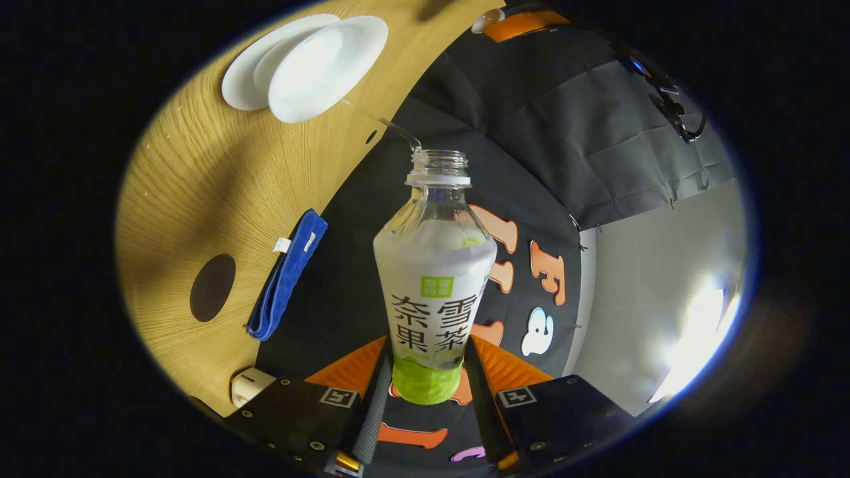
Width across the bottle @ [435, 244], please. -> ~5 cm.
